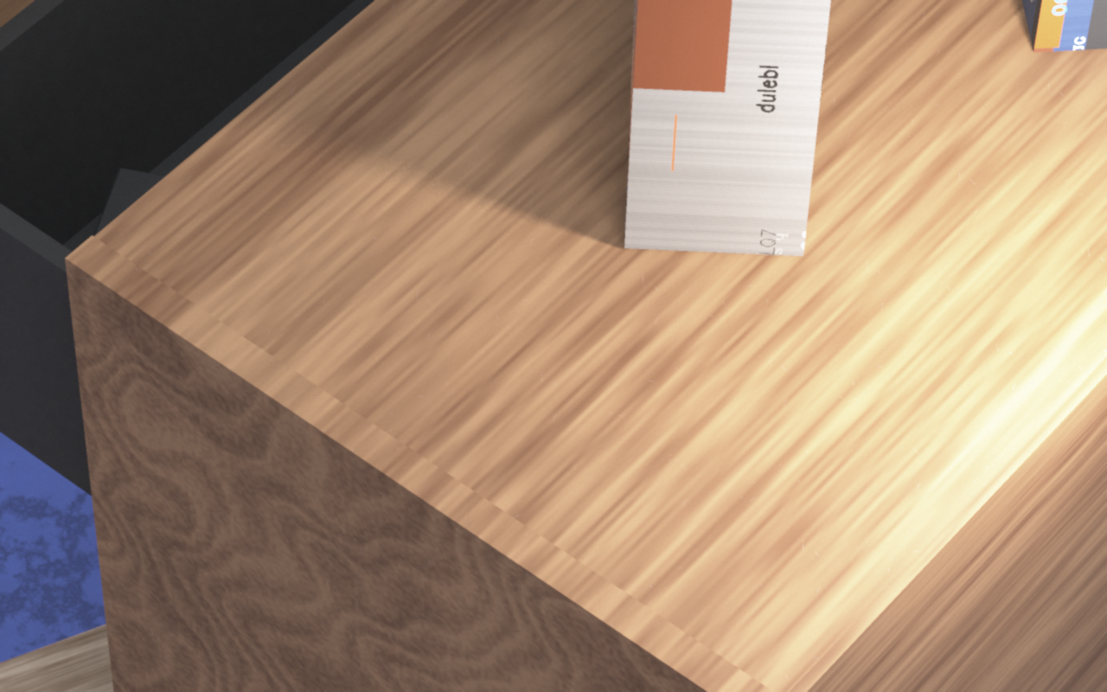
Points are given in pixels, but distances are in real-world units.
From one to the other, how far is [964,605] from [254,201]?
266 millimetres

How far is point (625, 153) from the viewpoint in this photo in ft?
4.380

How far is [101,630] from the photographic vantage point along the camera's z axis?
6.043 feet

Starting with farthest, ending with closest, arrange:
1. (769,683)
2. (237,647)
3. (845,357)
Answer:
(237,647)
(845,357)
(769,683)

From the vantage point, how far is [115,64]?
148.6 centimetres

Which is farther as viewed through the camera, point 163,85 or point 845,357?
point 163,85

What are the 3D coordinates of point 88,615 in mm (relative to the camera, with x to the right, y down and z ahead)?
(-324, 188, 2802)

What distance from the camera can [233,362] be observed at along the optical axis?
1275 millimetres

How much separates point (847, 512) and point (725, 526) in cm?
3.8

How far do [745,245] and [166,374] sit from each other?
0.632 ft

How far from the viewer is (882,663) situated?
1.248 m

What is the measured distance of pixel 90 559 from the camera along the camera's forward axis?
2833 millimetres

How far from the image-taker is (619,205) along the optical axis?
132.1cm

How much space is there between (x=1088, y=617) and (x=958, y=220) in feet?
0.581

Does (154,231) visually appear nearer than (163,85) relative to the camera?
Yes

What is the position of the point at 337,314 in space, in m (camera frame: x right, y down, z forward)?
(-0.069, -0.010, 1.289)

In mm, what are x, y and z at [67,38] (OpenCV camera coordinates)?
(-176, -111, 1450)

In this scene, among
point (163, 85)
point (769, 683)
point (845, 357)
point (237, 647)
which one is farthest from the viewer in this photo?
point (163, 85)

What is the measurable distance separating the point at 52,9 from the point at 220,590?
0.722ft

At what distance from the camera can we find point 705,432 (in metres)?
1.261

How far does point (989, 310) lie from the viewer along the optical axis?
1296 millimetres

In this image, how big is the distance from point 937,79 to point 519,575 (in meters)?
0.249
